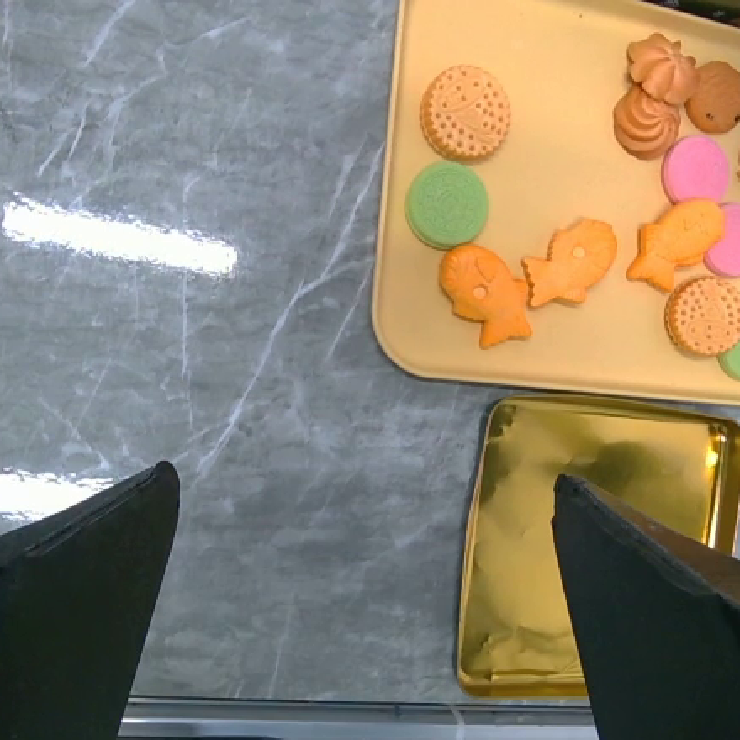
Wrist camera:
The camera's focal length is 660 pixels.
Please say which is closer to the gripper's fingertips: the tan cookie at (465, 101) or the pink disc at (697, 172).
=> the tan cookie
If the gripper stays put, does the tray at (557, 172) need to shift left to align with it? Write 1 for yes and 0 for no.
=> 1
